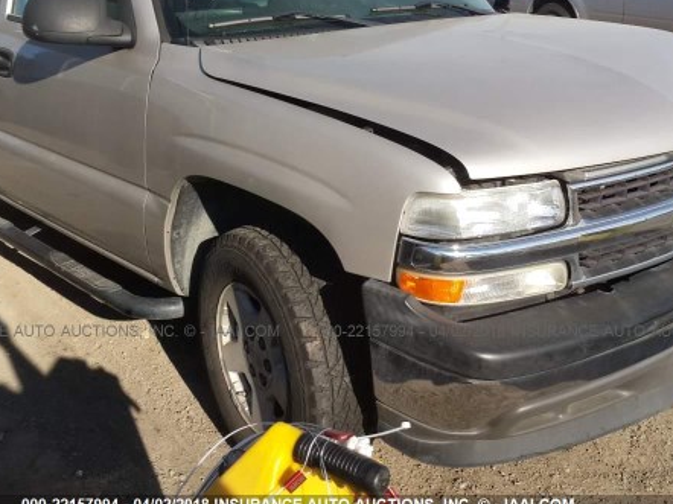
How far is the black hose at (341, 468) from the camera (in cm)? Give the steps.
Edge pixels: (295, 442), (389, 485)
Real span ~ 19.7 cm
Apparent span = sqrt((389 - 295)**2 + (485 - 442)**2) = 103 px
Focal length ~ 900 px
Depth = focal length * real span / apparent span = 900 * 19.7 / 103 = 172.1 cm
